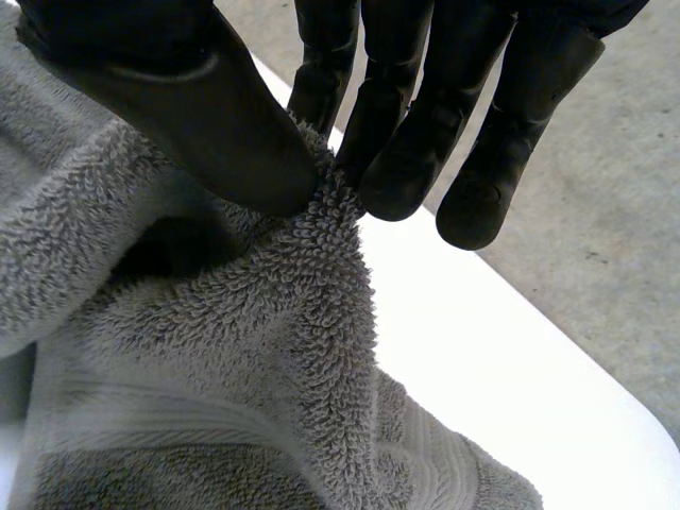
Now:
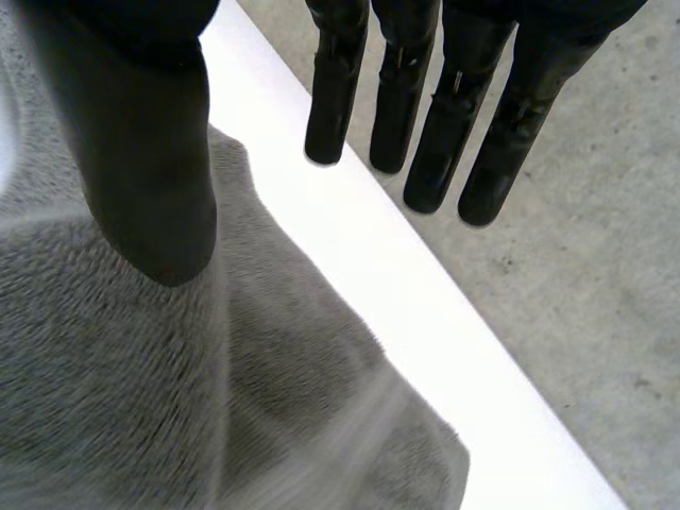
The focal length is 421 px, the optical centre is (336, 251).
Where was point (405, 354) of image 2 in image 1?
[386, 266]
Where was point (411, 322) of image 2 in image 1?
[387, 240]
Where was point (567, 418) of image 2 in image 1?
[537, 300]
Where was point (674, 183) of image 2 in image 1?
[591, 74]
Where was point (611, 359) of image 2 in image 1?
[564, 241]
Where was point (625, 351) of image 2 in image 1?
[574, 231]
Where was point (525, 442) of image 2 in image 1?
[502, 322]
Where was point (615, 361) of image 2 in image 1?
[568, 242]
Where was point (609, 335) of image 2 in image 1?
[559, 220]
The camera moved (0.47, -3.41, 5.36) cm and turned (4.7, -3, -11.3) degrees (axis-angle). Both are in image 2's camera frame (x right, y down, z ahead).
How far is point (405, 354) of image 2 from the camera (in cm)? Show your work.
Same point in image 1: (386, 266)
Lens distortion: small
Corrected for the turn = (386, 266) rotated by (-4.7, 3, 11.3) degrees = (401, 313)
Shift in y = 313 - 354 = -41 px
Pixels from centre = 313 - 251 = 62 px
Depth = (focal length * move down - pixels from centre * move ahead) / shift = (421 * (-3.41) - 62 * 5.36) / (-41) = (-1435.61 - 332.32) / (-41) = -1767.93 / (-41) = 43.1 cm
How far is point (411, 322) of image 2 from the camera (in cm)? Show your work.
Same point in image 1: (387, 240)
Lens distortion: small
Corrected for the turn = (387, 240) rotated by (-4.7, 3, 11.3) degrees = (407, 287)
Shift in y = 287 - 322 = -35 px
Pixels from centre = 287 - 251 = 36 px
Depth = (focal length * move down - pixels from centre * move ahead) / shift = (421 * (-3.41) - 36 * 5.36) / (-35) = (-1435.61 - 192.96) / (-35) = -1628.57 / (-35) = 46.5 cm
